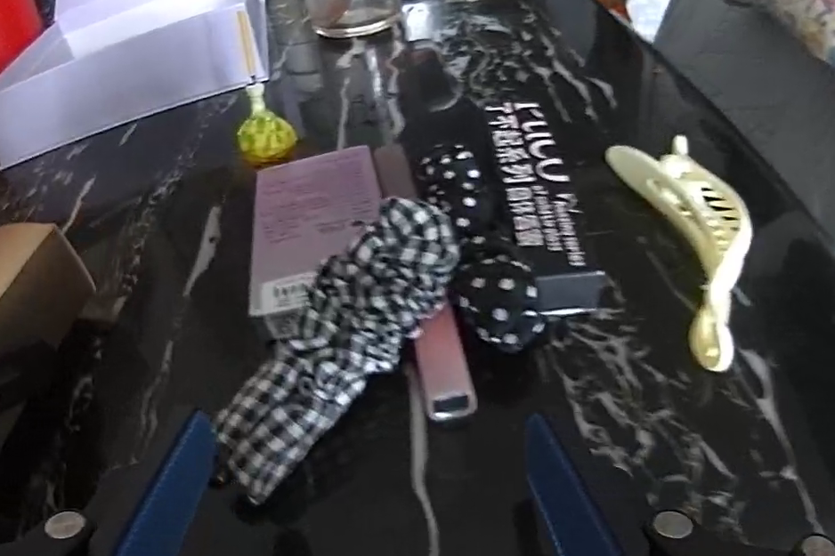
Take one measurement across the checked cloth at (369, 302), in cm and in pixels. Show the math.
True span ≈ 8.9 cm
Endpoints: (225, 452), (450, 219)
Span in the image = √((450 − 225)² + (452 − 219)²) = 324 px
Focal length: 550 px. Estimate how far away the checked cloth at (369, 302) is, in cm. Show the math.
Depth = focal length × true span ÷ span in the image = 550 × 8.9 ÷ 324 = 15.1 cm
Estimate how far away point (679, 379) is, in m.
0.15
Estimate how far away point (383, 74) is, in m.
0.33
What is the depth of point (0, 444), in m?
0.15
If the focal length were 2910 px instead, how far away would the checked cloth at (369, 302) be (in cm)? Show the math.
Depth = focal length × true span ÷ span in the image = 2910 × 8.9 ÷ 324 = 79.9 cm
